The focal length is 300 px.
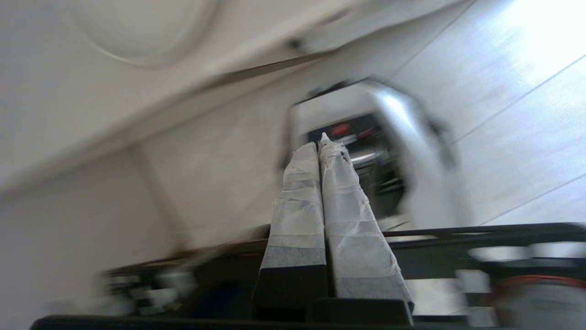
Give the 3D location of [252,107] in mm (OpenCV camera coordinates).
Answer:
(-184, -248, 1258)

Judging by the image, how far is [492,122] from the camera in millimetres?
994

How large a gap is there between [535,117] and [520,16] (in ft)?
1.03

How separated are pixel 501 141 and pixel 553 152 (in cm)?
15.2

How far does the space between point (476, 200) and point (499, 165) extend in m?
0.16

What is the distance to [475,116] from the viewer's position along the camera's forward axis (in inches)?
39.66

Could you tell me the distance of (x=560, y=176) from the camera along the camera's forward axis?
981 mm

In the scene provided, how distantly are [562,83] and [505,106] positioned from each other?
0.496 ft

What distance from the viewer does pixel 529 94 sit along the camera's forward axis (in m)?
0.93

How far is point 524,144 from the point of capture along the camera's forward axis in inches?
38.81

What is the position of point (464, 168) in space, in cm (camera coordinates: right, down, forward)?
(62.4, 1.0, 108.6)

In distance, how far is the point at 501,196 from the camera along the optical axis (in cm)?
107.8

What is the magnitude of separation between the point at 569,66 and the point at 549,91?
8.0 cm

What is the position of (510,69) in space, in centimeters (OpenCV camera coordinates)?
(67.4, -30.1, 92.2)

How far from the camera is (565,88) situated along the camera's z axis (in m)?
0.89

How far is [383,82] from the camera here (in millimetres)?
1066

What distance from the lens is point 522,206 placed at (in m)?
1.06

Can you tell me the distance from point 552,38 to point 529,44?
0.183 feet
